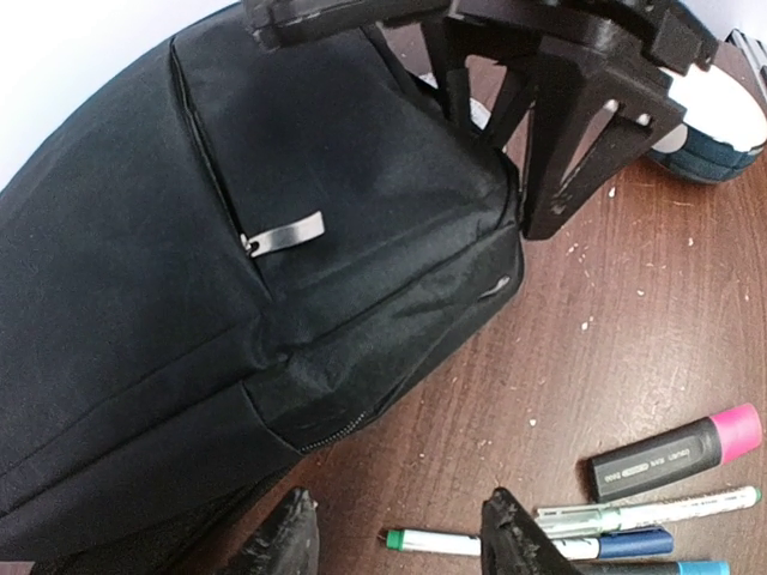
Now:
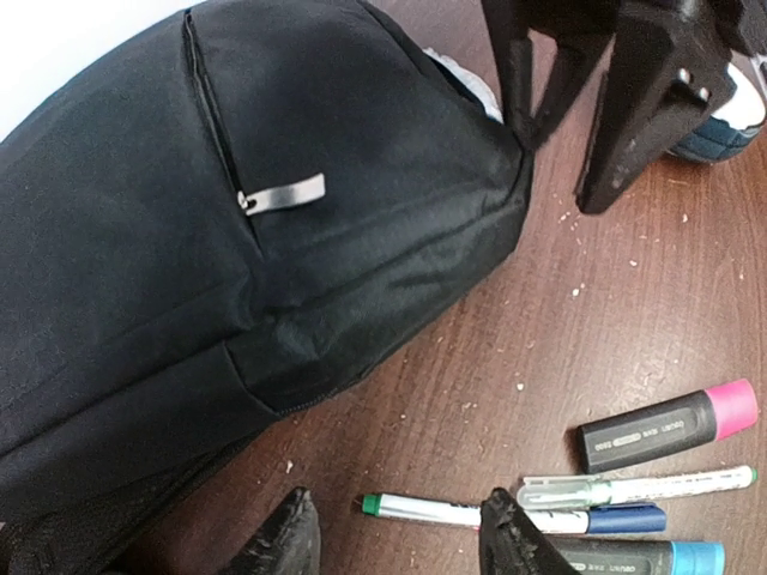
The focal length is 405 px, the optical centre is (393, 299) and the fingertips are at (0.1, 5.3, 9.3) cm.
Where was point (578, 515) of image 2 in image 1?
[589, 542]
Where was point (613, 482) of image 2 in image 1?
[622, 509]
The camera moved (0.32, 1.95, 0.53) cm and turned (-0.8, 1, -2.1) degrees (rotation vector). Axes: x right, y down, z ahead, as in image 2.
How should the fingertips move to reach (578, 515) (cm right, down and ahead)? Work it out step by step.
Same point in image 1: (589, 542)
Lens distortion: too large to triangulate
Depth by eye: about 14.8 cm
Right of the camera: about 8.1 cm
Down from the camera: about 9.5 cm
From the fingertips = (right, down, depth) - fingertips = (8.1, 9.5, 14.8) - (0.1, 5.3, 9.3) = (8.0, 4.2, 5.5) cm
Between the fingers? no
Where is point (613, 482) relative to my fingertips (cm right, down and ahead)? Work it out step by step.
Same point in image 1: (622, 509)
Lens distortion: too large to triangulate
Depth by eye: about 15.2 cm
Right of the camera: about 9.9 cm
Down from the camera: about 8.3 cm
From the fingertips = (right, down, depth) - fingertips = (9.9, 8.3, 15.2) - (0.1, 5.3, 9.3) = (9.8, 3.0, 5.9) cm
Between the fingers? no
